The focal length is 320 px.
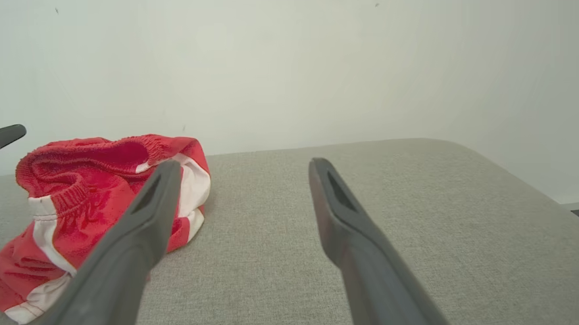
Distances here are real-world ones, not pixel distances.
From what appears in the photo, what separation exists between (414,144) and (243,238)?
1.190 ft

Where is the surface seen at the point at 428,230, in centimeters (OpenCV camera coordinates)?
(13.6, 6.7, 32.9)

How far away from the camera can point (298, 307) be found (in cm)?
24.8

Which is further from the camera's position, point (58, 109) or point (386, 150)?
point (58, 109)

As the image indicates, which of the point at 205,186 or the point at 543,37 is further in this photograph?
the point at 543,37

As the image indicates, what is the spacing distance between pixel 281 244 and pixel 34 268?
20.9 cm

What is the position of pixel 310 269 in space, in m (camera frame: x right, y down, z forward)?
(0.018, 0.093, 0.282)

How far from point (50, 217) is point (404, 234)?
305 millimetres

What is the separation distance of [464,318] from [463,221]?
0.123 meters

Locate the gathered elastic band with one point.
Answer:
(98, 151)

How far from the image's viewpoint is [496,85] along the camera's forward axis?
682 millimetres

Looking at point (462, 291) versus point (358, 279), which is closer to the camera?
point (358, 279)

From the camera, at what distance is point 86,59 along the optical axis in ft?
1.863

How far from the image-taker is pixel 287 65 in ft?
2.033

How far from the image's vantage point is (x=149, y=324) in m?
0.233

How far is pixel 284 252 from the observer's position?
0.298 meters

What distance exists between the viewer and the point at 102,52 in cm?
56.6

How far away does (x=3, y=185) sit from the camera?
43.1cm
